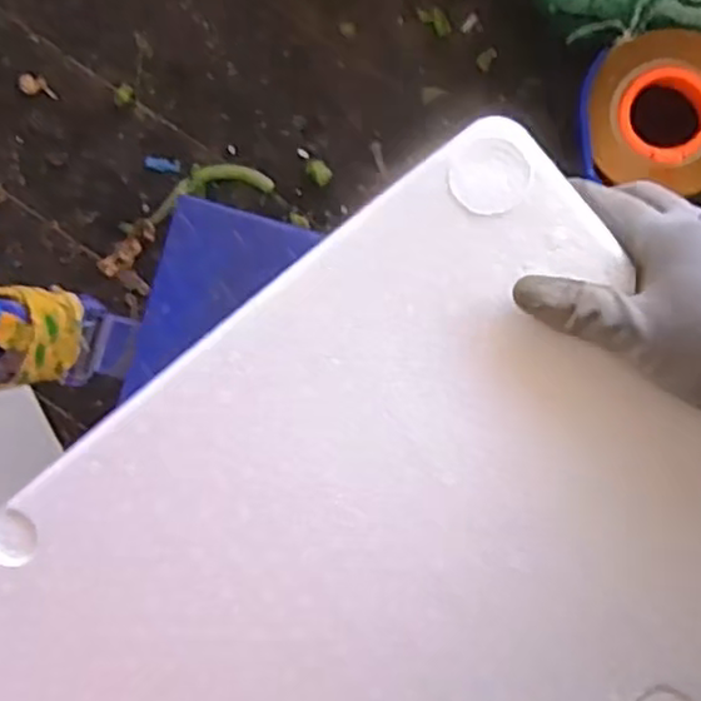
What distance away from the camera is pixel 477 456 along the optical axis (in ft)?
1.30

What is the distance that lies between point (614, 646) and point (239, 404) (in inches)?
8.39

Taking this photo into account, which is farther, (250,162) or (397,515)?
(250,162)

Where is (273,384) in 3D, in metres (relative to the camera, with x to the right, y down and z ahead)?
(-0.038, 0.017, 0.411)

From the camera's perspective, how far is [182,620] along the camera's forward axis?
16.84 inches

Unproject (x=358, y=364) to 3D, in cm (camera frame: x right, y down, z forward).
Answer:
(0.5, 0.7, 40.2)

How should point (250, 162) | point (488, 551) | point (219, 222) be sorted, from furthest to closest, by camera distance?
point (250, 162) > point (219, 222) > point (488, 551)

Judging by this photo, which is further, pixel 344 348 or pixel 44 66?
pixel 44 66

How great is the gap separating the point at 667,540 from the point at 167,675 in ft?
0.85

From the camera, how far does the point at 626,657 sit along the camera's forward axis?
1.269ft

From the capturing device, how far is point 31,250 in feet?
2.61

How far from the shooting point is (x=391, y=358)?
0.40m

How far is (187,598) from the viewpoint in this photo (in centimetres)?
42.4

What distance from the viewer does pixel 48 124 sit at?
78.2 centimetres

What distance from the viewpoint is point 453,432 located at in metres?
0.40

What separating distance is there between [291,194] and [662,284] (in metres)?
0.45

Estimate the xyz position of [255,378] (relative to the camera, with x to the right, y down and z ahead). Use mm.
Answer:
(-46, 14, 413)

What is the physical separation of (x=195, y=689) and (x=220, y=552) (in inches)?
2.94

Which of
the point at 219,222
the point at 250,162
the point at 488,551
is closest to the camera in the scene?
the point at 488,551

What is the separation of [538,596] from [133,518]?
207 mm

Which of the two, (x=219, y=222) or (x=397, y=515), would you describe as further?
(x=219, y=222)

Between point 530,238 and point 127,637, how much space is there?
0.29 m

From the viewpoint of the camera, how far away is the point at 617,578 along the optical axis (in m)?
0.39
